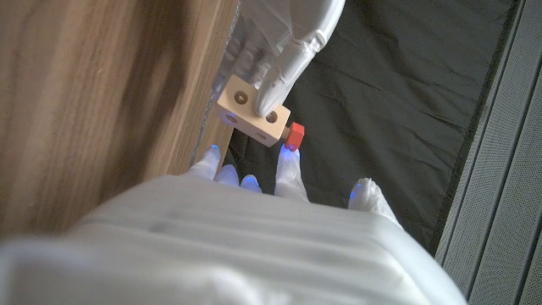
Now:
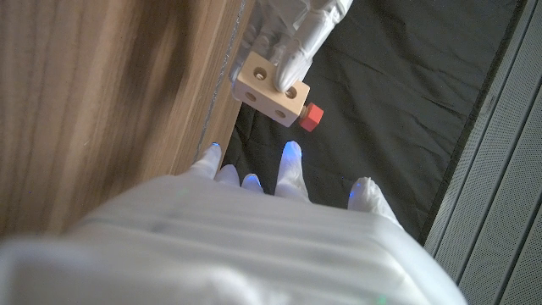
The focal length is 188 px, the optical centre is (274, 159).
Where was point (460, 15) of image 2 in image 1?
[451, 30]
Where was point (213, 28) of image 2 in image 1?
[199, 50]
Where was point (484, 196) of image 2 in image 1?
[487, 207]
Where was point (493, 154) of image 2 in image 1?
[491, 164]
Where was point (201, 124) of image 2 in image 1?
[189, 151]
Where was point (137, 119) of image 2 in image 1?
[104, 158]
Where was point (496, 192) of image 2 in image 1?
[498, 203]
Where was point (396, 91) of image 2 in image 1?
[393, 106]
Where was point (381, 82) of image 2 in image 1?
[377, 97]
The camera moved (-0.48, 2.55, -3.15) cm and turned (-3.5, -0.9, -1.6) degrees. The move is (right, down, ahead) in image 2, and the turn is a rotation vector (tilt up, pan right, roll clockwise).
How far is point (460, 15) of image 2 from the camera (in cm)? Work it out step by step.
Same point in image 1: (451, 30)
Lens distortion: small, but non-square pixels can throw off triangulation
Depth by eye ≈ 66.6 cm
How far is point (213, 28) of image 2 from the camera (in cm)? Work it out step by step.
Same point in image 1: (199, 50)
Lens distortion: small, but non-square pixels can throw off triangulation
Depth by eye ≈ 30.8 cm
